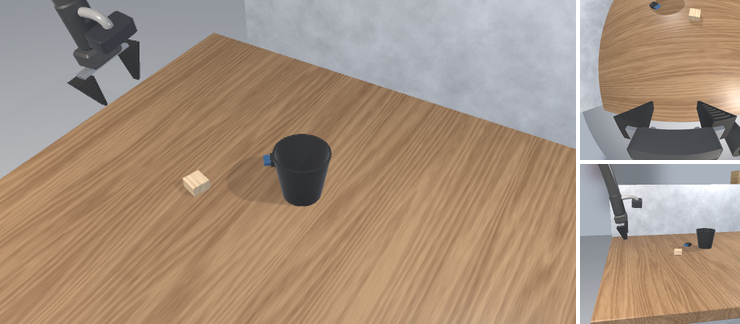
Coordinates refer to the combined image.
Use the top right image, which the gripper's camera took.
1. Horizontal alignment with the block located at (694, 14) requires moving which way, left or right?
right
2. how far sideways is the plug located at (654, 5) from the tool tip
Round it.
6cm left
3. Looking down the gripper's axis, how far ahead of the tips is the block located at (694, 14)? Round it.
roughly 8cm
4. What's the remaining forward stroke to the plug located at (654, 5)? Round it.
roughly 11cm
